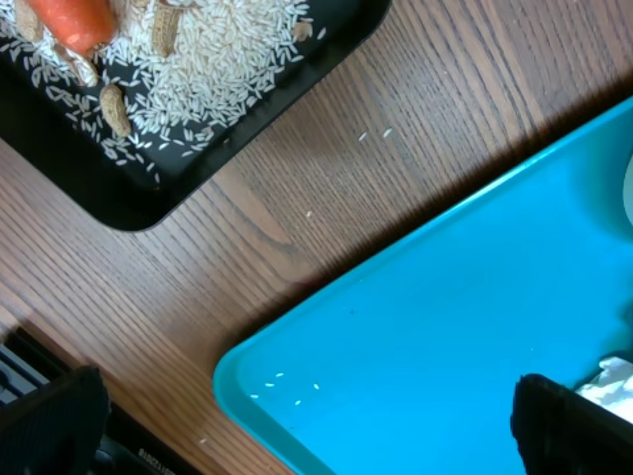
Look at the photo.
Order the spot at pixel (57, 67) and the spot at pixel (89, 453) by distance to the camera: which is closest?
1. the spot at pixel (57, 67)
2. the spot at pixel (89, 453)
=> 2. the spot at pixel (89, 453)
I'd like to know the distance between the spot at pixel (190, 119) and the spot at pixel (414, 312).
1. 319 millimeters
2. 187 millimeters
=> 2. 187 millimeters
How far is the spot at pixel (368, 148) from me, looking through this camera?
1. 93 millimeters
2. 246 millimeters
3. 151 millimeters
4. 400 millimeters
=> 2. 246 millimeters
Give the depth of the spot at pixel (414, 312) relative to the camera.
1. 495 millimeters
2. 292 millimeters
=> 2. 292 millimeters
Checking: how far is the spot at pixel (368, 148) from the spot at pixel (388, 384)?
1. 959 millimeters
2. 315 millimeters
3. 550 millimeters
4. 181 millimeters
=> 4. 181 millimeters
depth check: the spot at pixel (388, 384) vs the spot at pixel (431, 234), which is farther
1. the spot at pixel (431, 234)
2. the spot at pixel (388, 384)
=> 2. the spot at pixel (388, 384)
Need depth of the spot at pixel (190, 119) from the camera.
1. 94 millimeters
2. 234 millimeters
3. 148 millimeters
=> 2. 234 millimeters
